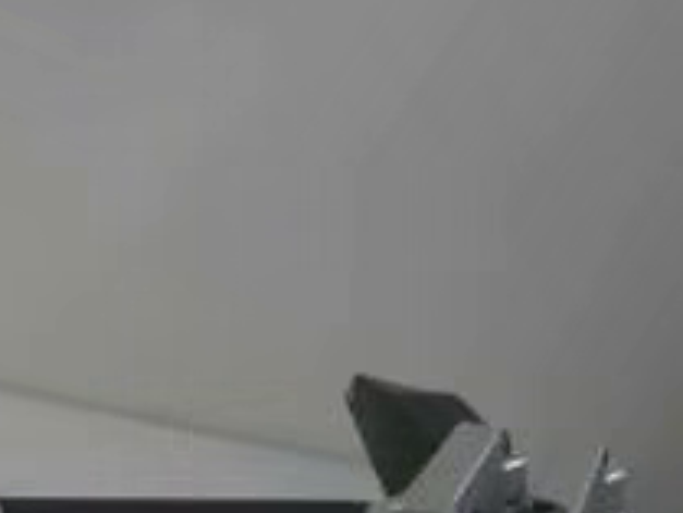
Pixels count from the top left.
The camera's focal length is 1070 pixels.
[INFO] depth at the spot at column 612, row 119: 627 mm
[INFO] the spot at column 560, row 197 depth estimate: 635 mm
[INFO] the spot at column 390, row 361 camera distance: 650 mm
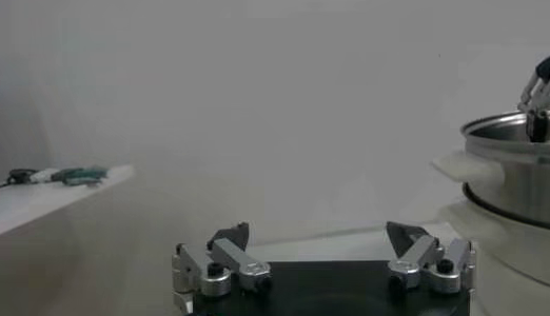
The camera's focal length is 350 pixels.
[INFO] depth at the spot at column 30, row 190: 513 mm
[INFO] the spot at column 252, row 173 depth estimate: 708 mm
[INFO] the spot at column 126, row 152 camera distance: 732 mm
